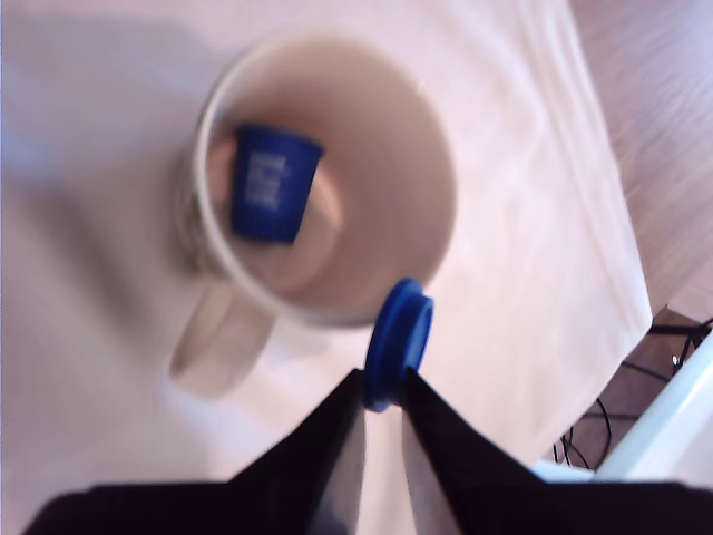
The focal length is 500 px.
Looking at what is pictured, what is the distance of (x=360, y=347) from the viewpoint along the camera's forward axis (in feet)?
0.87

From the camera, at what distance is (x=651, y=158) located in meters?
0.41

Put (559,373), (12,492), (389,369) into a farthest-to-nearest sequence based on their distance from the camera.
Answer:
(559,373)
(12,492)
(389,369)

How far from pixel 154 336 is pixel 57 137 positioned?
0.09 meters

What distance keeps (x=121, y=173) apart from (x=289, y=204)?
0.237 ft

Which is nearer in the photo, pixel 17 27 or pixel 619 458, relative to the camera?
pixel 17 27

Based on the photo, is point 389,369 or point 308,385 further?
point 308,385

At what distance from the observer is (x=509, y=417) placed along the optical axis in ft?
1.00

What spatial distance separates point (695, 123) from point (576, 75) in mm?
164

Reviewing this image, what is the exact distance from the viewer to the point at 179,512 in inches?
2.16

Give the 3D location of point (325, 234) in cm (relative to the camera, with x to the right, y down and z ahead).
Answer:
(-1.8, -1.6, 26.1)

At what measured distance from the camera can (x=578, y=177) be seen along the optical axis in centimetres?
36.4

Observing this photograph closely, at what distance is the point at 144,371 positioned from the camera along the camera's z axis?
215 mm

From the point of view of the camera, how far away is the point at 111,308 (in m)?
0.21

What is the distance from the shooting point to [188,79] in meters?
0.23

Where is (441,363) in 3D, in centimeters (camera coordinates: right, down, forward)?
(4.7, 5.6, 28.9)

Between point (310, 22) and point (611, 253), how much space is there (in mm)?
264

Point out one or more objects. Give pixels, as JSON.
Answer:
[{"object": "capsule", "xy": [397, 340]}]
